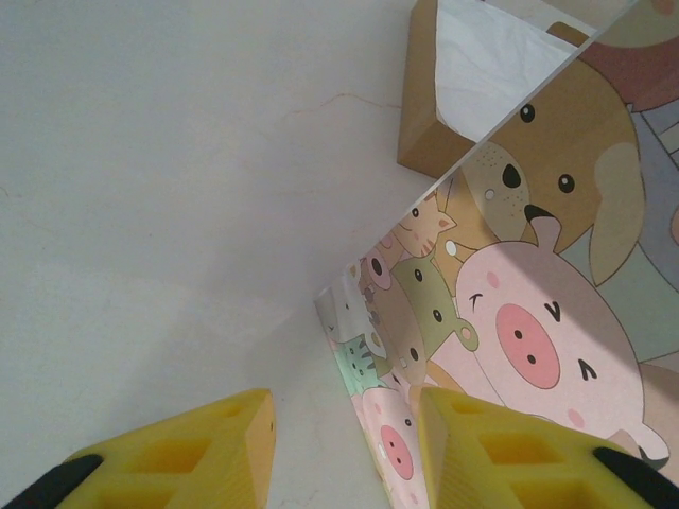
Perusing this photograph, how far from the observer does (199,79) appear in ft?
1.00

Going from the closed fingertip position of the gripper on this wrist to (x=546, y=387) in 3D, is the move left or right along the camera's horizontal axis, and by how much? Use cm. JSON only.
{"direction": "right", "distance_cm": 6.1}

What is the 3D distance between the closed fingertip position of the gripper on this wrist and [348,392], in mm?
175

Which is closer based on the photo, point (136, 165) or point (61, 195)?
point (61, 195)

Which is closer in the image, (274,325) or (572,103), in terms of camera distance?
(572,103)

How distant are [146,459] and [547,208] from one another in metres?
0.11

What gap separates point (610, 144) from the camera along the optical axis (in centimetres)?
9.8

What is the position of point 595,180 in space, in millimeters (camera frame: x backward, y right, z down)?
(-103, 64, -18)

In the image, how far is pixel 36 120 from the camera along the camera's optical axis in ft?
0.82

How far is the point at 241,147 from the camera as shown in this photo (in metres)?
0.30

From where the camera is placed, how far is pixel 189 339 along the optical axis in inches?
9.35

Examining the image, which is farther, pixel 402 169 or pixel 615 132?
pixel 402 169

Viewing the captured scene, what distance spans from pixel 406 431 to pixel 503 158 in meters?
0.15

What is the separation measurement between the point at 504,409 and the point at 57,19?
14.03 inches

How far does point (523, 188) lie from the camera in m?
0.12

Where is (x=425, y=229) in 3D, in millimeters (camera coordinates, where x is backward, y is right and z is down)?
(-161, 33, -9)

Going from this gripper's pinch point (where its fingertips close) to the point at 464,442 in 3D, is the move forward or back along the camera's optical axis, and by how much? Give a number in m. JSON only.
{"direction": "back", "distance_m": 0.028}

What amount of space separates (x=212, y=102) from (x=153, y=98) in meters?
0.04

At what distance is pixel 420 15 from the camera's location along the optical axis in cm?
40.0

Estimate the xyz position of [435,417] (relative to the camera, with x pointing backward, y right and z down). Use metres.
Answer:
(-0.079, 0.018, 0.031)

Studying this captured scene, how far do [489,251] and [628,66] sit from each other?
0.205 feet

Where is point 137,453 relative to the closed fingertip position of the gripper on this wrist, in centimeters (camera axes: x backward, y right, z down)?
(2.9, -3.3, -0.4)

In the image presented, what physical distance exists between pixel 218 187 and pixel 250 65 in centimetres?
11.7

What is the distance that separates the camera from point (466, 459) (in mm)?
62

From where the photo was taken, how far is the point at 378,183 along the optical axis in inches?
13.09

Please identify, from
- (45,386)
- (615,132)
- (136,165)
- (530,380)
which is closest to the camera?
(615,132)

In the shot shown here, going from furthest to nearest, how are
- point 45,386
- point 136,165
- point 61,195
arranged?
point 136,165
point 61,195
point 45,386
